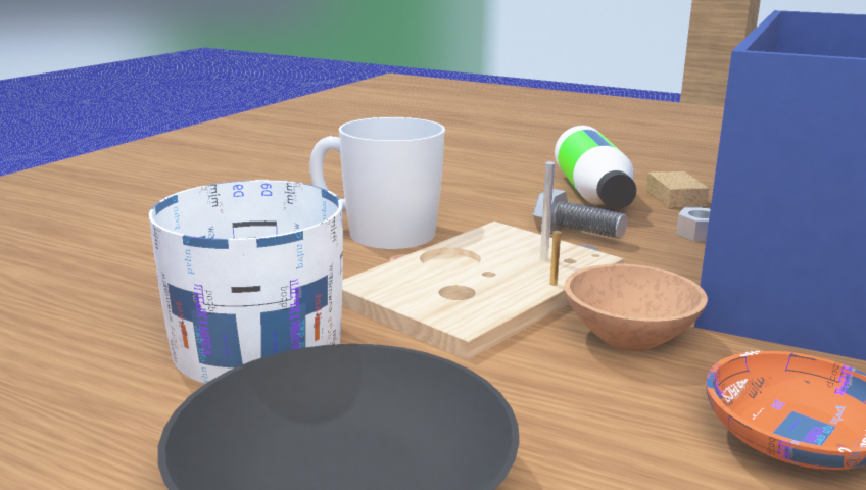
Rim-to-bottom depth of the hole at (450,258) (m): 0.006
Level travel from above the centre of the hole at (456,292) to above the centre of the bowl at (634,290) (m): 0.107
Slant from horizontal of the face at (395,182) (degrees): 87
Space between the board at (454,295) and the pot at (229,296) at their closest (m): 0.020
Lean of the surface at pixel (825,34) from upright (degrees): 0
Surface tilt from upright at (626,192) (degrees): 0
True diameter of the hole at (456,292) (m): 0.023
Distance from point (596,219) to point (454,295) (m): 0.157
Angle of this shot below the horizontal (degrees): 21
